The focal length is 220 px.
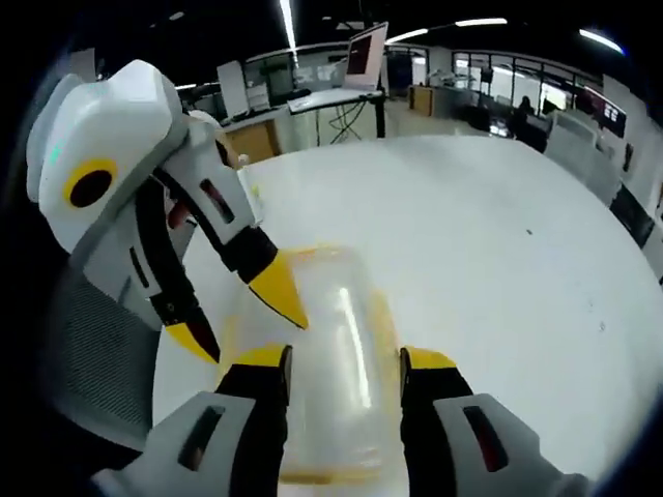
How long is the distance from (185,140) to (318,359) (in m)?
0.201

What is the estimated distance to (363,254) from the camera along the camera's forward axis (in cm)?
27.8

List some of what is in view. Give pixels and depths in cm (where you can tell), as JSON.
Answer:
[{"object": "stand", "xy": [335, 373], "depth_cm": 17.9}, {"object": "chair", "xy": [93, 352]}, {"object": "container", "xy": [340, 331], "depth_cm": 20.8}]

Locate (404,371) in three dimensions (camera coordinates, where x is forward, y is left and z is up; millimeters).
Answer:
(85, -29, -54)

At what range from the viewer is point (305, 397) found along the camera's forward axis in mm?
165

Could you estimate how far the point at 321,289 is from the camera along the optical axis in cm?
24.8

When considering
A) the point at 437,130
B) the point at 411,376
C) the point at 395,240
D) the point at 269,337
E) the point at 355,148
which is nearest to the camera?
the point at 411,376

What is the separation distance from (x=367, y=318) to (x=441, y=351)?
0.083 metres

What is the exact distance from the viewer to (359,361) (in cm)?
18.4

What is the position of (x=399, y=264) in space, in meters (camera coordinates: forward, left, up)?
(0.259, -0.073, -0.015)

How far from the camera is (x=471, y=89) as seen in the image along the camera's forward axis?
3190 mm

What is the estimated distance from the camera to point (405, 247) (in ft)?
0.907

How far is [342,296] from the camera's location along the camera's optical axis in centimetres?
23.7

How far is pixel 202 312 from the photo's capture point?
12.2 cm

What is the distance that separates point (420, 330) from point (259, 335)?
0.546ft

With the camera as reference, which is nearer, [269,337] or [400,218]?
[269,337]

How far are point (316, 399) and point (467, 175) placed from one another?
0.491m

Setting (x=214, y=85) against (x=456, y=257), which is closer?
(x=456, y=257)
